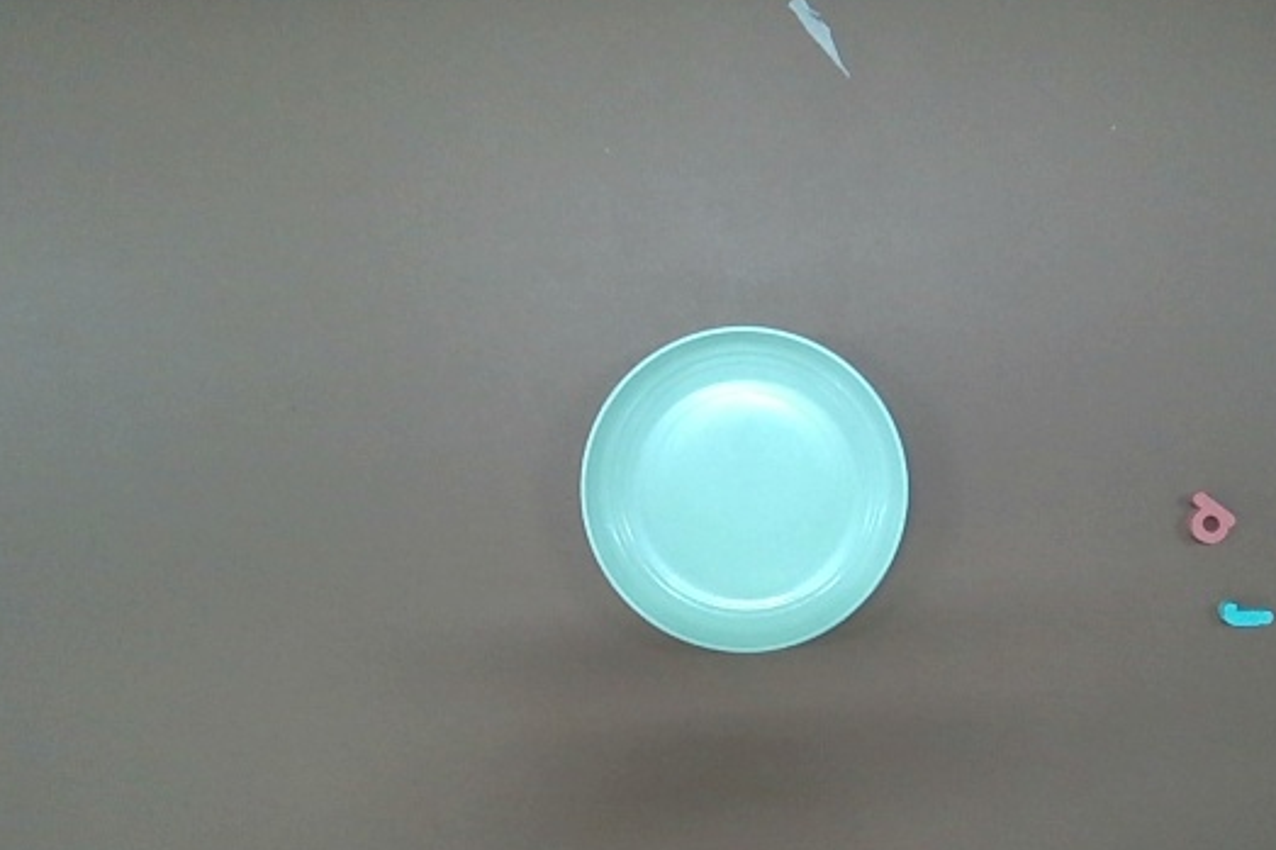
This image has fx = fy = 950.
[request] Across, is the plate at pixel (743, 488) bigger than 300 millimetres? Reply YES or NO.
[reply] NO
